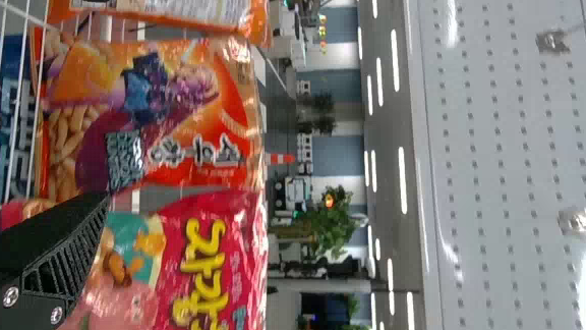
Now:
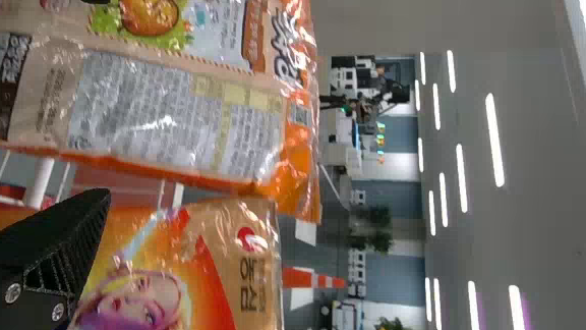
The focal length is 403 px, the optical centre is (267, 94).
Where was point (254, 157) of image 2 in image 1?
[237, 12]
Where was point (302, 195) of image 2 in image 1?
[262, 34]
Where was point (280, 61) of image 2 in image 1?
out of view
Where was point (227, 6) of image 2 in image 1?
out of view
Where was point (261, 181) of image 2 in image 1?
[241, 26]
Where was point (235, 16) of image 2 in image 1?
out of view
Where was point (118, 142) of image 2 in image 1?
[169, 7]
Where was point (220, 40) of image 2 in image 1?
out of view
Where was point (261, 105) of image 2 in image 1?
out of view
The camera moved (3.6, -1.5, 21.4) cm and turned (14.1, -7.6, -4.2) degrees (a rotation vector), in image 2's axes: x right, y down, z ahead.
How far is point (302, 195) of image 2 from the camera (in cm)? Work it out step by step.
Match in image 1: (262, 34)
Lens distortion: small
Corrected for the turn = (262, 34) rotated by (-14.1, 7.6, 4.2) degrees = (317, 135)
Parallax in y = 135 - 195 = -60 px
Pixels from centre = 135 - 94 = 41 px
Depth = (focal length · move down - pixels from centre · move ahead) / parallax = (403 · (-1.5) - 41 · 21.4) / (-60) = (-604.5 - 877.4) / (-60) = -1481.9 / (-60) = 24.7 cm
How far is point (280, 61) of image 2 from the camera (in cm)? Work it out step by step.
Match in image 1: out of view, so can't triangulate
Depth by eye ≈ 25.8 cm
